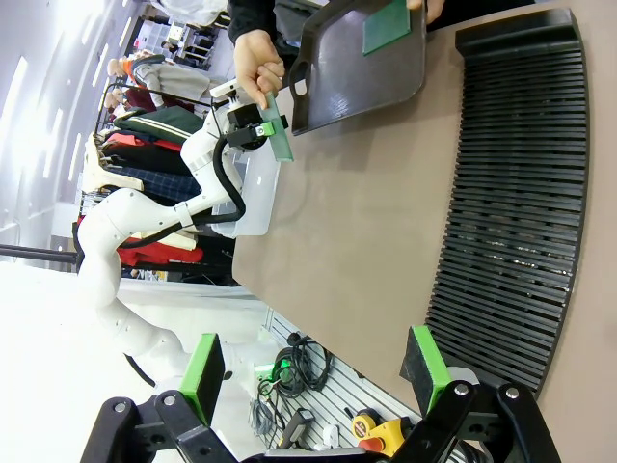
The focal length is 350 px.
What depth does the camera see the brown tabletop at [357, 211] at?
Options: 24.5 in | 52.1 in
24.5 in
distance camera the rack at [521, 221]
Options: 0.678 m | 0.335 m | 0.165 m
0.335 m
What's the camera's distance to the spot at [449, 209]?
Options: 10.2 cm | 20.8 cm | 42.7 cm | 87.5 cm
42.7 cm
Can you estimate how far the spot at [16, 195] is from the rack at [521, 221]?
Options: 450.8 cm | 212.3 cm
450.8 cm
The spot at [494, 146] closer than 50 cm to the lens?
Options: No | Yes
Yes
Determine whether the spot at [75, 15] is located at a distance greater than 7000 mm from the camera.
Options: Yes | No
No
